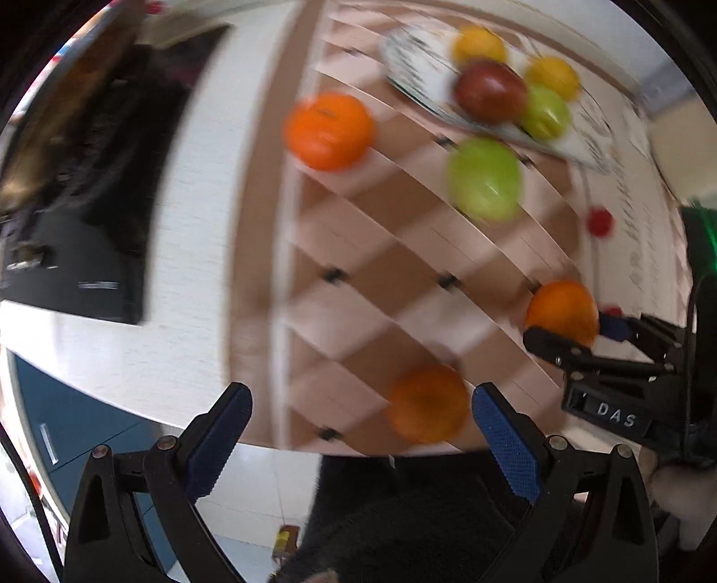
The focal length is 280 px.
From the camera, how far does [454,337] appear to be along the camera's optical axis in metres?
0.192

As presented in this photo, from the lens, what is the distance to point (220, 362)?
19.0 centimetres

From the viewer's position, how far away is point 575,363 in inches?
4.30

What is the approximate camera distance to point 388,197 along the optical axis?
0.192 m

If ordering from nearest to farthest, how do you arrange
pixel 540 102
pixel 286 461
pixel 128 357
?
pixel 540 102, pixel 128 357, pixel 286 461

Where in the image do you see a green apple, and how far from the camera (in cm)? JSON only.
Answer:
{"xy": [485, 179], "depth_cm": 14.3}

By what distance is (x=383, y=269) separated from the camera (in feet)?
0.629

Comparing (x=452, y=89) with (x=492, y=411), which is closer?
(x=492, y=411)

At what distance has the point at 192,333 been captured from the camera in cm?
19.0

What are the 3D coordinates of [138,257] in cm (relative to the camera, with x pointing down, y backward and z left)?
(-4.3, -18.8, 20.2)

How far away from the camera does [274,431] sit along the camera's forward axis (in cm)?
19.1

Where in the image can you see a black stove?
[90, 179]

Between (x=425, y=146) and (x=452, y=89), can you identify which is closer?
(x=452, y=89)

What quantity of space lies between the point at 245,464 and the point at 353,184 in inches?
46.69

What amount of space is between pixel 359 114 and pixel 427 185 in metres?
0.075

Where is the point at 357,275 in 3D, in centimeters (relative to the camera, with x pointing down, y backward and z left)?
(-2.0, -19.2, 0.2)

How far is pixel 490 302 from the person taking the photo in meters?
0.193

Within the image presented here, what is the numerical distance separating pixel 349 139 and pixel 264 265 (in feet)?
0.349

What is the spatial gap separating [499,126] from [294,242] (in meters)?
0.201
